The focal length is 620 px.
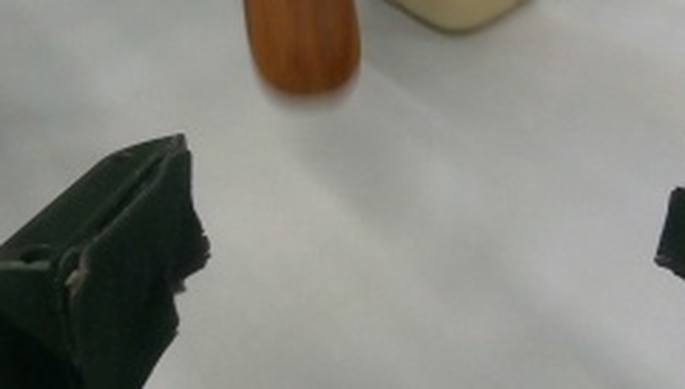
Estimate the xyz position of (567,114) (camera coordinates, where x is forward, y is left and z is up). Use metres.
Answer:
(0.296, -0.110, 0.039)

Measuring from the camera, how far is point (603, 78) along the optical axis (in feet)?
1.023

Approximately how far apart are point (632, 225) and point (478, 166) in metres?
0.069

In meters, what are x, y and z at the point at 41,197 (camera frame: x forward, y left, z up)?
(0.278, 0.132, -0.001)

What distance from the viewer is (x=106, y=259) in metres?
0.072

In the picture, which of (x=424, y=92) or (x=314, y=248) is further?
(x=424, y=92)

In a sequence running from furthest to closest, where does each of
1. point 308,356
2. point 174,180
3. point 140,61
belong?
point 140,61 → point 308,356 → point 174,180

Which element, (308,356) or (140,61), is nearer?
(308,356)

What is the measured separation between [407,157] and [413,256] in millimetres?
54

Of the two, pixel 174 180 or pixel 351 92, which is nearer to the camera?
pixel 174 180

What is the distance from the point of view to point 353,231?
0.844ft

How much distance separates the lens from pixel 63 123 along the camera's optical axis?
0.308 metres

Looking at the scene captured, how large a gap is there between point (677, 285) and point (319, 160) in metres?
0.156

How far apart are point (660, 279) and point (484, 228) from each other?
69mm

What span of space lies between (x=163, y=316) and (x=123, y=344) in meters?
0.010

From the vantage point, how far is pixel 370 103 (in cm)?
30.7

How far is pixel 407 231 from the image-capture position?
0.839 feet

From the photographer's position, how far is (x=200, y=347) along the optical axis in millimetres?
228

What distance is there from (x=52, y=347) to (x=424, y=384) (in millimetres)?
166

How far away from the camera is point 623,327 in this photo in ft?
0.732

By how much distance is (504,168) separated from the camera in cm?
27.5

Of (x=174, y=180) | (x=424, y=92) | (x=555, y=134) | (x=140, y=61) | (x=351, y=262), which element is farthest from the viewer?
(x=140, y=61)

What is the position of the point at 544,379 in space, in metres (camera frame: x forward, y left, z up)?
(0.213, -0.069, -0.063)
